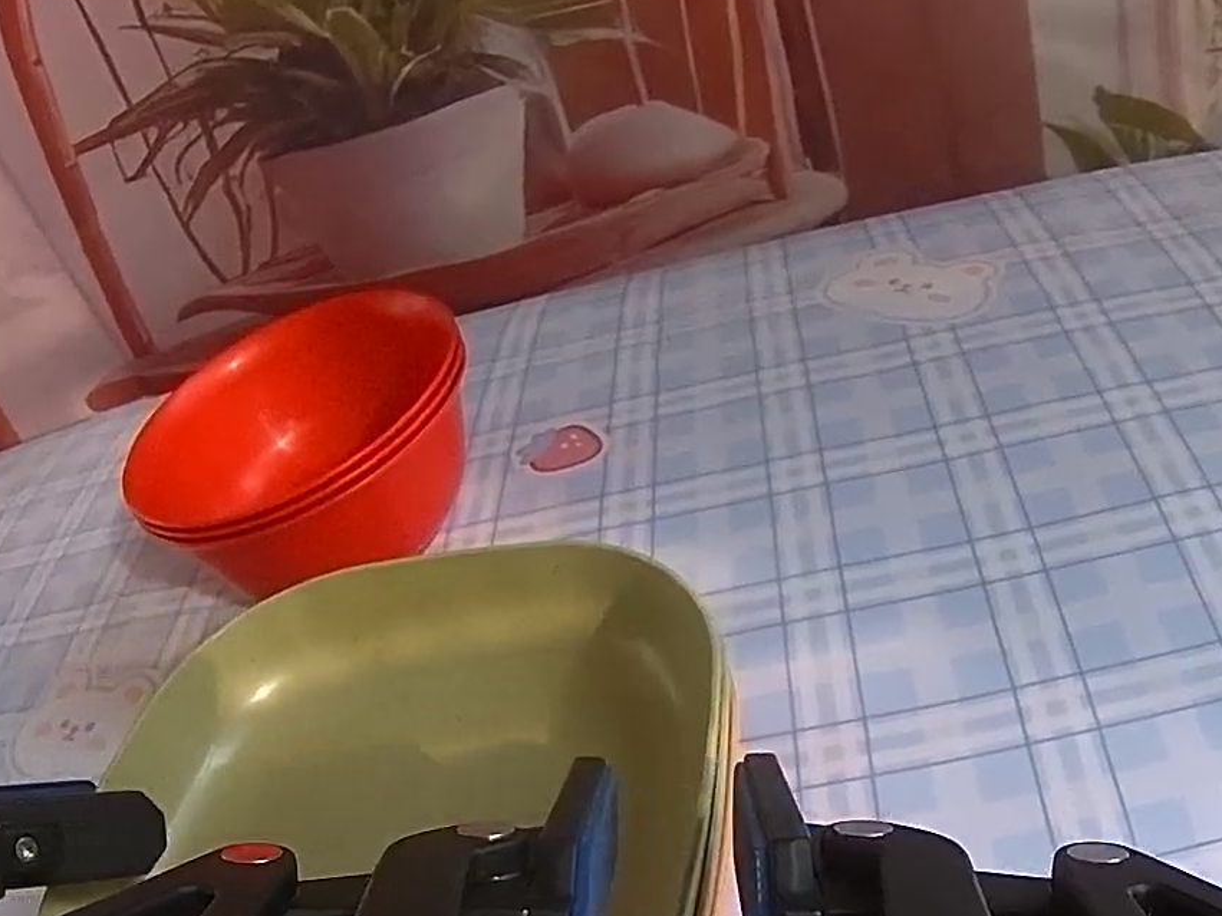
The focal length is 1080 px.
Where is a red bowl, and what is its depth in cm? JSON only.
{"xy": [388, 513], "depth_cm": 29.6}
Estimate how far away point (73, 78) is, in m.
0.469
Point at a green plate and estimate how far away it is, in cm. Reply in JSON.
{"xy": [372, 707], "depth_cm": 23.1}
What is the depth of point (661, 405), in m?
0.359
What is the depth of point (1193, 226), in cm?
36.1
